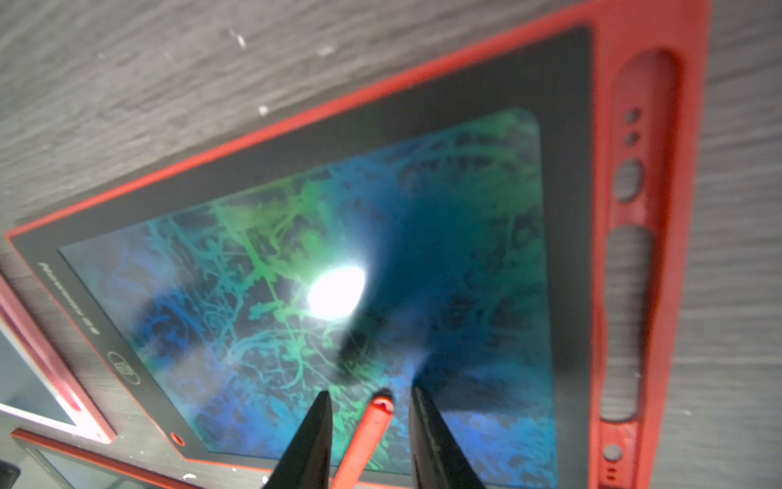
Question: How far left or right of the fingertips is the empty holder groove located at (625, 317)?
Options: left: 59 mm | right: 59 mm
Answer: right: 59 mm

